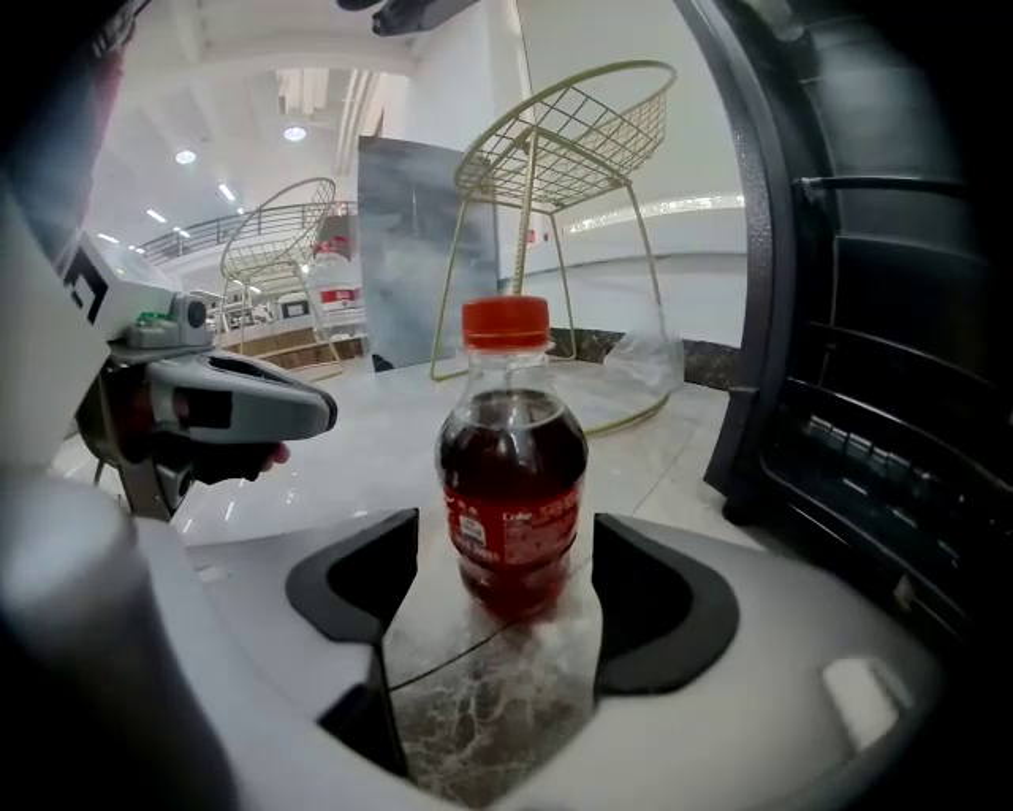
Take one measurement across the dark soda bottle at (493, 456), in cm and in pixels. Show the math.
Real size ≈ 5.0 cm
Edges: (437, 456), (586, 456)
Apparent size = 586 - 437 = 149 px
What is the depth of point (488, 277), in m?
0.841
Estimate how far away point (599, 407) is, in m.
0.364
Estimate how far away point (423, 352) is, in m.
0.776
